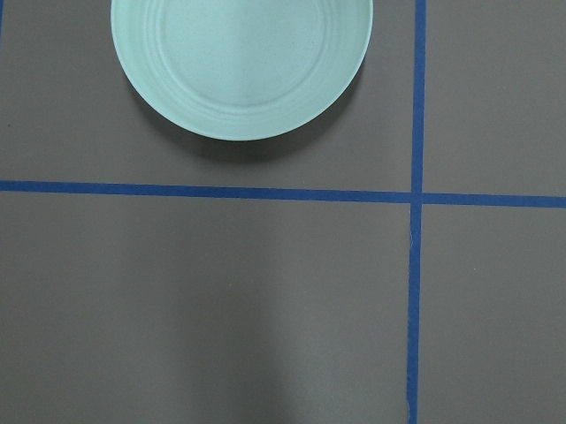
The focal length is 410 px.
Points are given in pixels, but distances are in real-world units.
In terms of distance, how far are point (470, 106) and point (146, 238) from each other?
0.327 meters

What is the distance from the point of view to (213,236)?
0.380 meters

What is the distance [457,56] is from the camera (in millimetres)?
381

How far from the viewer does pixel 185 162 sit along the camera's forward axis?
15.05 inches

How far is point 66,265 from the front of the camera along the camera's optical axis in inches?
15.03

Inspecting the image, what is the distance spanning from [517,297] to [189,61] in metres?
0.373

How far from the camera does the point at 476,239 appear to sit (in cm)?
37.6

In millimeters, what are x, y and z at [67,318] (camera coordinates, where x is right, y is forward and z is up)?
(-201, 380, -101)

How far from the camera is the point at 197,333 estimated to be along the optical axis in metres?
0.378

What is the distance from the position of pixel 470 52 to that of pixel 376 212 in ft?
0.571

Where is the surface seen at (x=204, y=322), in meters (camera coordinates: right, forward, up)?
(-0.073, 0.378, -0.104)

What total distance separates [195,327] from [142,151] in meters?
0.172

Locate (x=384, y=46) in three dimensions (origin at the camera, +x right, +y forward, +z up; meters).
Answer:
(0.095, 0.383, 0.155)

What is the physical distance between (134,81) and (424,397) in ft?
1.264

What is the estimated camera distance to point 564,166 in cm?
37.6

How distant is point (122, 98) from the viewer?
0.385 m

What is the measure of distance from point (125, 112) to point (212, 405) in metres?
0.286

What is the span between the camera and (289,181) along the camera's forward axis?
38.0 cm
